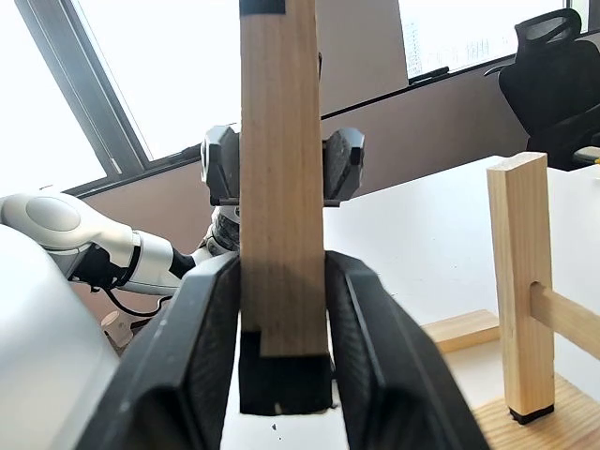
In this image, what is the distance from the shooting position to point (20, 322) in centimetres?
18.9

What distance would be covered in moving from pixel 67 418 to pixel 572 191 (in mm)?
795

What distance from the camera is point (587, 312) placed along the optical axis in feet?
0.591

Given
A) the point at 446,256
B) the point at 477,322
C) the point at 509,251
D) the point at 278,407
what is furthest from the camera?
the point at 446,256

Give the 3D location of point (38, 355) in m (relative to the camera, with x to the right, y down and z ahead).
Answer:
(-0.173, 0.077, 0.190)

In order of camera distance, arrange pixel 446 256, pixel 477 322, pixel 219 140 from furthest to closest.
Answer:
pixel 446 256 > pixel 477 322 > pixel 219 140

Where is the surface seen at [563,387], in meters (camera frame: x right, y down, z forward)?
(0.241, 0.130, 0.250)

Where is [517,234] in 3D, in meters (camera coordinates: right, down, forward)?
(0.162, -0.005, 0.208)

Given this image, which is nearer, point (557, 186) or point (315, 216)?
point (315, 216)

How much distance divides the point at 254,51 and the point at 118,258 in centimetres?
29.7

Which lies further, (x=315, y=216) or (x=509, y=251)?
(x=509, y=251)

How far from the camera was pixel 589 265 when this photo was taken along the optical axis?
0.376 m

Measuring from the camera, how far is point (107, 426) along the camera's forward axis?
0.046 metres

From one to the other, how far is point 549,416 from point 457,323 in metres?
0.123

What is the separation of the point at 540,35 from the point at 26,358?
1.693 m

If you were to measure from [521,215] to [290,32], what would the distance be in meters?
0.203

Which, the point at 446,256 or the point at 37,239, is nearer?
the point at 37,239

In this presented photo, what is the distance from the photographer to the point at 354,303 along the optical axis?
66mm

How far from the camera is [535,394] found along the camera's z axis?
232mm

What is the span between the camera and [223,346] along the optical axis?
0.242 ft

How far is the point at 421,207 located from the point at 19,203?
69.4 cm

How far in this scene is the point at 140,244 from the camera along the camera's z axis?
33.4 centimetres

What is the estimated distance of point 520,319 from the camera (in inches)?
8.63
